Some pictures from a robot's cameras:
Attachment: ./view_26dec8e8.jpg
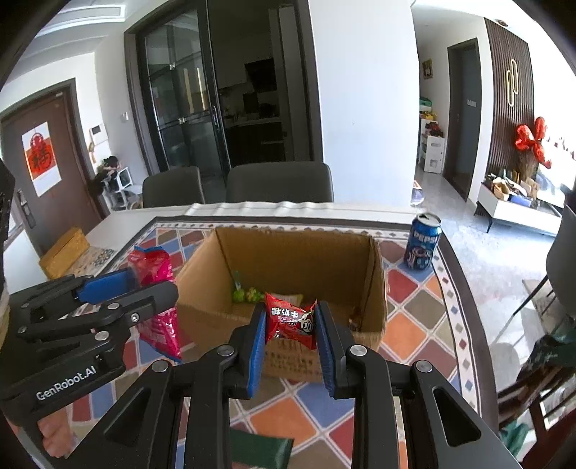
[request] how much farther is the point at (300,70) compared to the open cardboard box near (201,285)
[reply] 76.1 centimeters.
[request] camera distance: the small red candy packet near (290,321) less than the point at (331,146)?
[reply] Yes.
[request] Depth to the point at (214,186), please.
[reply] 173.1 centimeters.
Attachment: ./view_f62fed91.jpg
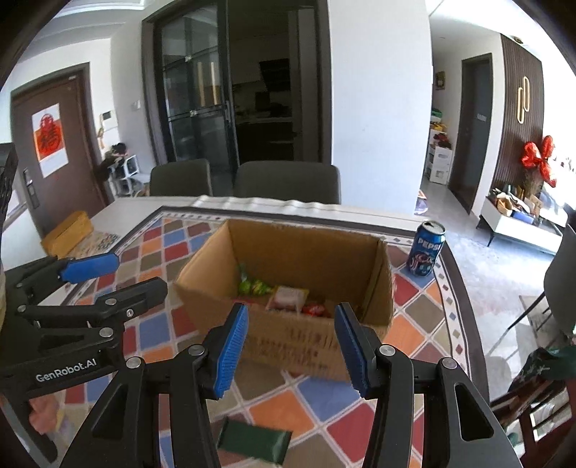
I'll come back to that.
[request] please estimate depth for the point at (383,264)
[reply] 25.2 centimeters.
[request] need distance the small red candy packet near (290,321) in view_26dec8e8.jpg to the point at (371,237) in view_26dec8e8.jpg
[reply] 18.8 centimeters.
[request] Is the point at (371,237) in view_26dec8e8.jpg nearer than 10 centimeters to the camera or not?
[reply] No.
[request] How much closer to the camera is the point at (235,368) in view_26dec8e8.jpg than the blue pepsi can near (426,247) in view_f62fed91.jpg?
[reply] 29.5 centimeters.
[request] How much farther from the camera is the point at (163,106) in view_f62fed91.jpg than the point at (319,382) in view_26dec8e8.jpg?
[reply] 112.5 centimeters.
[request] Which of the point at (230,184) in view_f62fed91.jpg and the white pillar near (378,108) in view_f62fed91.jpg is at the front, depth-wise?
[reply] The white pillar near (378,108) in view_f62fed91.jpg.
